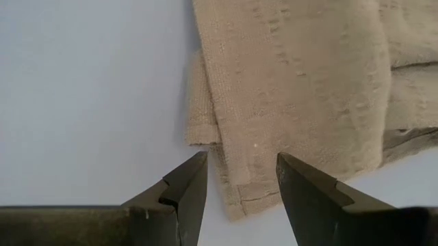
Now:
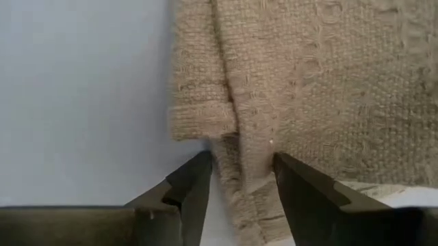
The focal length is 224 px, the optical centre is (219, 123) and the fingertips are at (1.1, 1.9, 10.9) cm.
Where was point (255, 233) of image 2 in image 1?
[238, 208]
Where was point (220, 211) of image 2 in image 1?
[216, 193]
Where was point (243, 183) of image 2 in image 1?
[230, 177]
